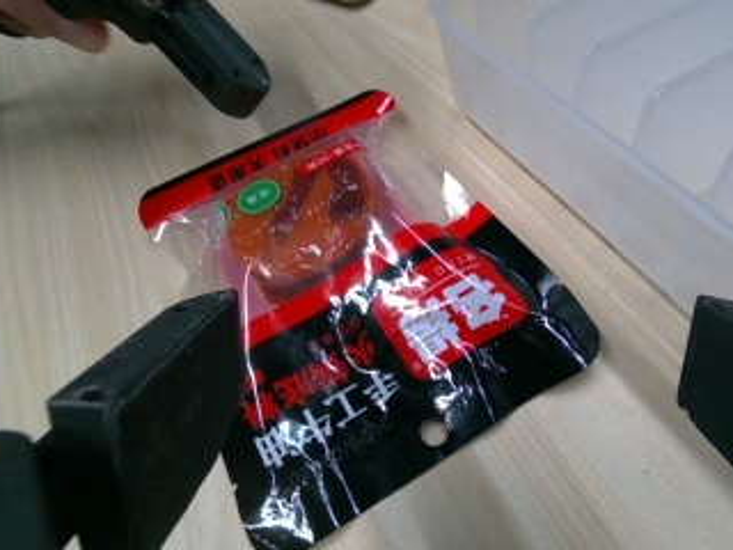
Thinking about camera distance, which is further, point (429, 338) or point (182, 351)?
point (429, 338)

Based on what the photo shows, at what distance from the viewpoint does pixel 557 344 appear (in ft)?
0.490

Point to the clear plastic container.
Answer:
(683,127)

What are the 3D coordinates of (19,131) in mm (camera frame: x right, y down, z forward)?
(-193, -80, 296)

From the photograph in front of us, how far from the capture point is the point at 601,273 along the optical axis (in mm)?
165

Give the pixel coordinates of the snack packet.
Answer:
(385, 310)

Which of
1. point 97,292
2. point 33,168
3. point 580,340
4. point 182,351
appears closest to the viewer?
point 182,351

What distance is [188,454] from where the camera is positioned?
0.238ft

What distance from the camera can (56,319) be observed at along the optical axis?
0.209 meters

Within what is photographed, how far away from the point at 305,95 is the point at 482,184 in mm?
114

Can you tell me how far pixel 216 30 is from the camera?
0.640 feet

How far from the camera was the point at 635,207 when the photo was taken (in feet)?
0.450

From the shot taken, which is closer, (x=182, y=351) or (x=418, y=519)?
(x=182, y=351)

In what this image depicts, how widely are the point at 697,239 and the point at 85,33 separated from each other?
21.1 cm

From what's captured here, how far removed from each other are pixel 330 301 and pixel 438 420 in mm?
52

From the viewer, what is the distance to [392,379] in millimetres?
153

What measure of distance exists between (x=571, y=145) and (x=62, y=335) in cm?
19.9

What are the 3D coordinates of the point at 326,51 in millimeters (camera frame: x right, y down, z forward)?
(-22, -125, 280)

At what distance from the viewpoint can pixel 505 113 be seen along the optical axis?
0.590 ft
